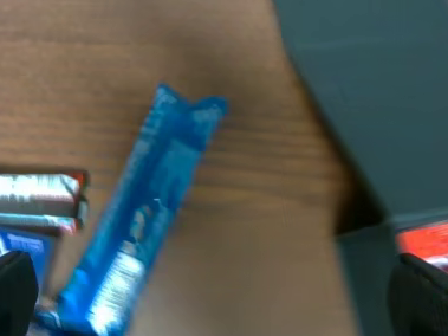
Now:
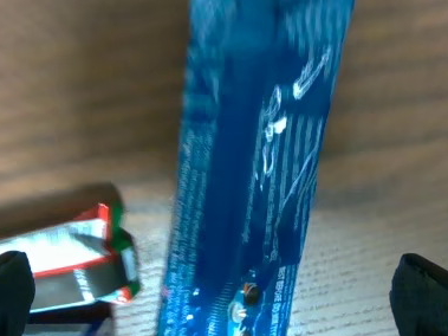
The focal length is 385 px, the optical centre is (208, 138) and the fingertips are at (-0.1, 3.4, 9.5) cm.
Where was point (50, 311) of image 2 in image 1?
[28, 224]
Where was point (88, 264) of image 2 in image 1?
[62, 201]
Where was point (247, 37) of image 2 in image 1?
[176, 112]
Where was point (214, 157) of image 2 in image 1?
[148, 152]
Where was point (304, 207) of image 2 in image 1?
[182, 186]
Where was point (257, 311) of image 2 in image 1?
[148, 221]
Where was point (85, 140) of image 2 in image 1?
[80, 144]
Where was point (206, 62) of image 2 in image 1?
[156, 115]
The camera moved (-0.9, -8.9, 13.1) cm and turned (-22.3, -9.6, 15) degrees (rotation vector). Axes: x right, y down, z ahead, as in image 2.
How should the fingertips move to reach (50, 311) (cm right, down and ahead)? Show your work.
Same point in image 1: (28, 224)
Lens distortion: small
Without the rotation = (28, 224) rotated by (22.3, 9.6, -15) degrees = (112, 105)
Disparity in y = 105 - 311 = -206 px
Pixels from centre = 105 - 138 = -33 px
Depth = (focal length * move down - pixels from centre * move ahead) / disparity = (385 * (-8.9) - (-33) * 13.1) / (-206) = (-3426.5 - (-432.3)) / (-206) = -2994.2 / (-206) = 14.5 cm
Right of the camera = (x - centre x) * depth / focal length = (50 - 208) * 14.5 / 385 = -6.0 cm
Down from the camera = (y - centre y) * depth / focal length = (311 - 138) * 14.5 / 385 = 6.5 cm
From the fingertips = (right, down, depth) - fingertips = (-6.0, 6.5, 14.5) - (-0.1, 3.4, 9.5) = (-5.9, 3.1, 5.0) cm
Between the fingers? no
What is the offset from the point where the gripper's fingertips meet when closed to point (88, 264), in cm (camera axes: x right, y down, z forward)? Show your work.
Same point in image 1: (62, 201)
Lens distortion: small
Without the rotation = (62, 201) rotated by (22.3, 9.6, -15) degrees = (133, 77)
Disparity in y = 77 - 264 = -187 px
Pixels from centre = 77 - 138 = -61 px
Depth = (focal length * move down - pixels from centre * move ahead) / disparity = (385 * (-8.9) - (-61) * 13.1) / (-187) = (-3426.5 - (-799.1)) / (-187) = -2627.4 / (-187) = 14.1 cm
Right of the camera = (x - centre x) * depth / focal length = (88 - 208) * 14.1 / 385 = -4.4 cm
Down from the camera = (y - centre y) * depth / focal length = (264 - 138) * 14.1 / 385 = 4.6 cm
From the fingertips = (right, down, depth) - fingertips = (-4.4, 4.6, 14.1) - (-0.1, 3.4, 9.5) = (-4.3, 1.2, 4.6) cm
Between the fingers? no
